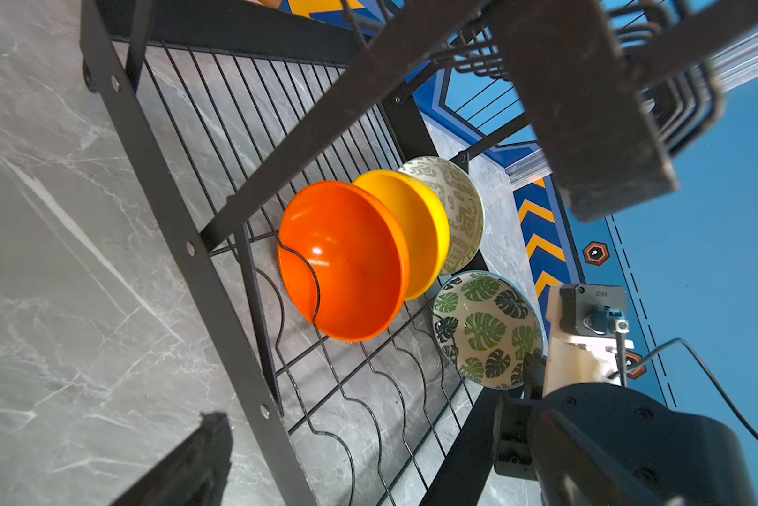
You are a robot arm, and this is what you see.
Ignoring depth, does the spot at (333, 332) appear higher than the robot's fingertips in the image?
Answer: Yes
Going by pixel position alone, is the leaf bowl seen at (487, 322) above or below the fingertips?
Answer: Above
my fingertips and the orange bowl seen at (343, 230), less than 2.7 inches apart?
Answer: No
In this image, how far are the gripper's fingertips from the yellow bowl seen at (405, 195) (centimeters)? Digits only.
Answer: 18
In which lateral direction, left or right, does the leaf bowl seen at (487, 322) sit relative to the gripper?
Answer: right
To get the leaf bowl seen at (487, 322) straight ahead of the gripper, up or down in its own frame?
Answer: down
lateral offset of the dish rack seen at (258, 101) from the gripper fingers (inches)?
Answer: left: 5
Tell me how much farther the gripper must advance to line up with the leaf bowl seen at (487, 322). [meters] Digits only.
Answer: 0.23
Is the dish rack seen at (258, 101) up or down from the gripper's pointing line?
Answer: up
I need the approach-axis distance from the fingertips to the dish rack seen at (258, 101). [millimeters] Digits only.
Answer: 264
